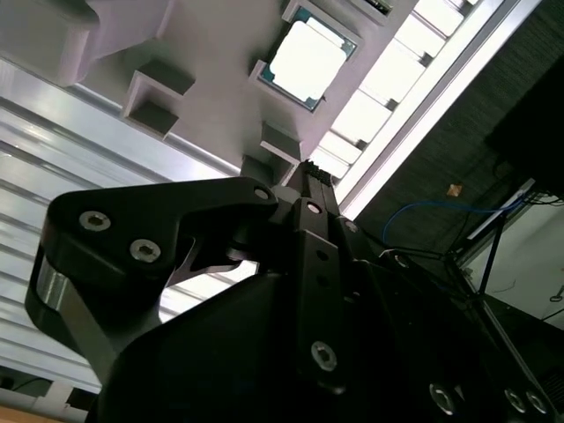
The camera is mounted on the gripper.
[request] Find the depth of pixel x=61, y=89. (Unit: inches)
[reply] 10.6 in
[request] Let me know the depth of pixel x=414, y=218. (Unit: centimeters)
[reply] 130.4 cm
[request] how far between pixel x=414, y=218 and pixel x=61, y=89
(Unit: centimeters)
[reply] 124.1 cm
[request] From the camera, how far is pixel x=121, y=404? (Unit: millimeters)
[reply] 51 mm
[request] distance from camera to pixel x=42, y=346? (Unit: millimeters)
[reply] 438 mm
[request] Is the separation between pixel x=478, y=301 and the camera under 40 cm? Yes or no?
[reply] no
